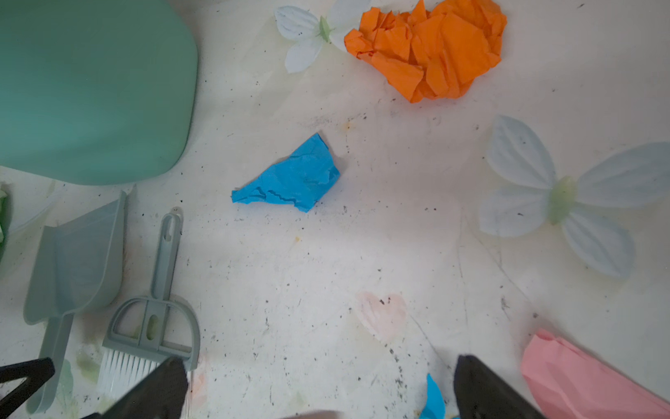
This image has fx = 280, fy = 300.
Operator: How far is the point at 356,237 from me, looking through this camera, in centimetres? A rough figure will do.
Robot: 22 cm, roughly.
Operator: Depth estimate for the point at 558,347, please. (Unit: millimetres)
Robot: Close to 168 mm.
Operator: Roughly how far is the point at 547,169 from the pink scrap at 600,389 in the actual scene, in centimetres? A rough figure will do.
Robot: About 12 cm apart.
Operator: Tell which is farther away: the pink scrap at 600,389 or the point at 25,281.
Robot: That would be the point at 25,281.
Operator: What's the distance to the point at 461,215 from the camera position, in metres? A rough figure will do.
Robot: That's 0.20 m.
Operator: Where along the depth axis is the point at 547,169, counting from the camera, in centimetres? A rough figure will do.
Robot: Looks like 20 cm.
